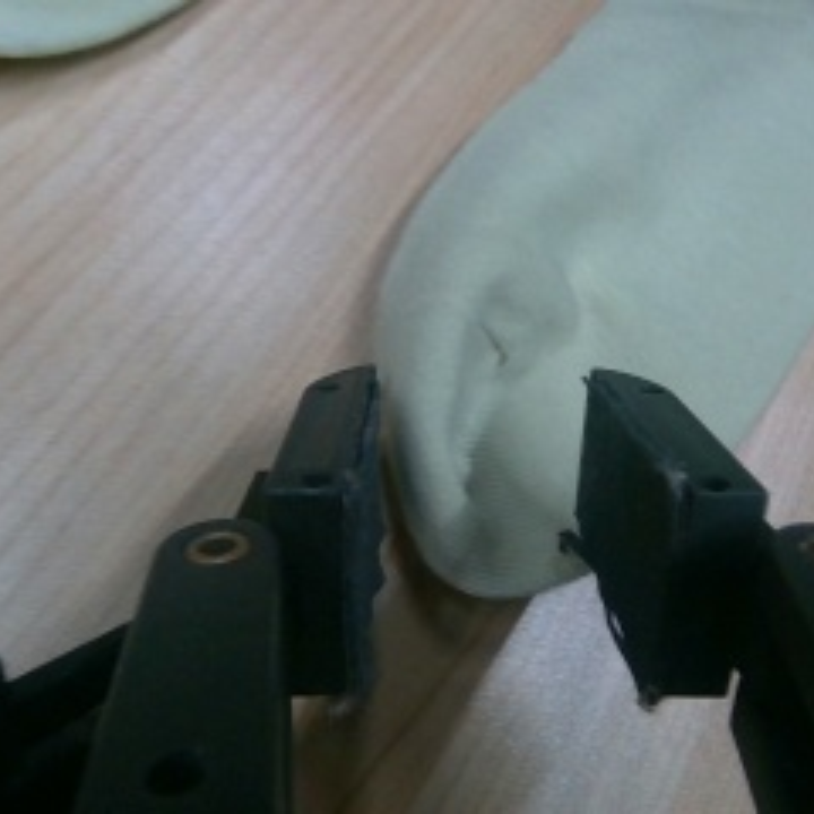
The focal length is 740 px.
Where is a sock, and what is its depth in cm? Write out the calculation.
Pixel: (639, 228)
Edge pixels: (503, 110), (792, 357)
Size in the image = √((792 − 503)² + (357 − 110)²) = 380 px
Actual size ≈ 7.2 cm
Distance from the camera = focal length × actual size ÷ size in the image = 740 × 7.2 ÷ 380 = 14.0 cm
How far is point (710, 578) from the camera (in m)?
0.073
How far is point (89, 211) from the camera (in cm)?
12.2
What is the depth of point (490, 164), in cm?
13.2
